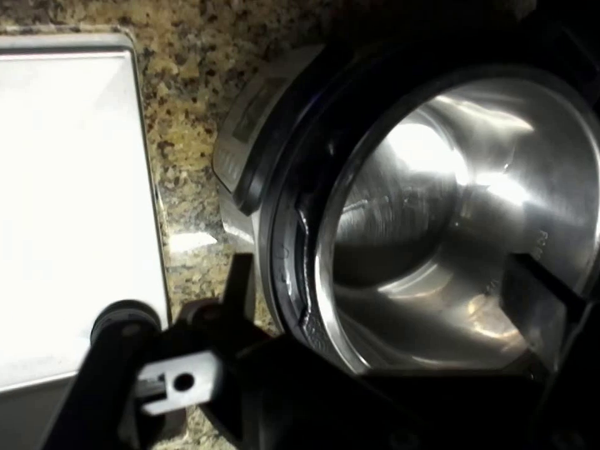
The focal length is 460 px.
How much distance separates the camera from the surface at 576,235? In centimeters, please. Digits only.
30.2
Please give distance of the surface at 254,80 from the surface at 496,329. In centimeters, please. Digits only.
24.7
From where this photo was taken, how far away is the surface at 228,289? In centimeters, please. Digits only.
13.3
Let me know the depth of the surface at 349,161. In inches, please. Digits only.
8.6
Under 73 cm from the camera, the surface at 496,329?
Yes.
